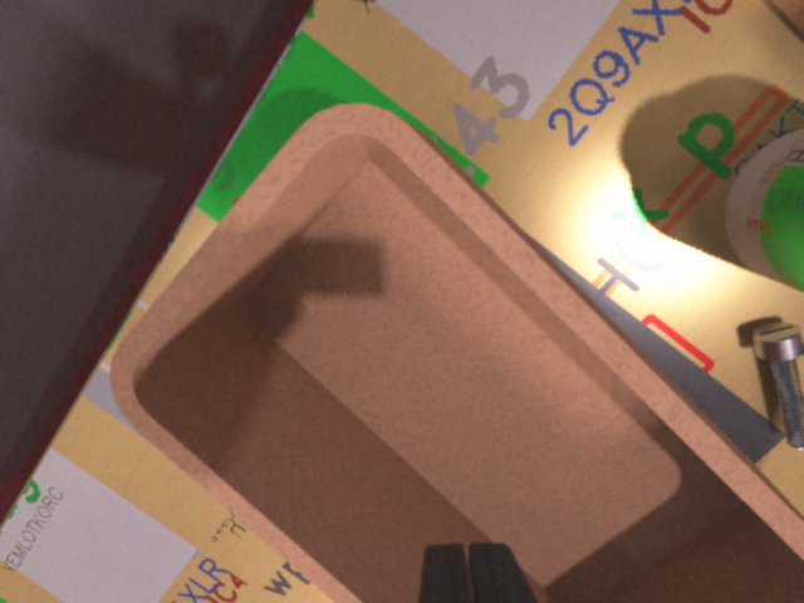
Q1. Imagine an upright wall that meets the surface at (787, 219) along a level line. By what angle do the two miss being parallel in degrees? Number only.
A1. 0

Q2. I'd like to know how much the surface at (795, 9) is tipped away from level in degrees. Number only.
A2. 90

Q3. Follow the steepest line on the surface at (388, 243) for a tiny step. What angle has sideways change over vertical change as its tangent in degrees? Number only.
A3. 90

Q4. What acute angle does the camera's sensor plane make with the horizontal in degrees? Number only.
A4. 16

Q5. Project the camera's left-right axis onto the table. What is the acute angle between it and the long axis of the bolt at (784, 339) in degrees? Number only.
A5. 71

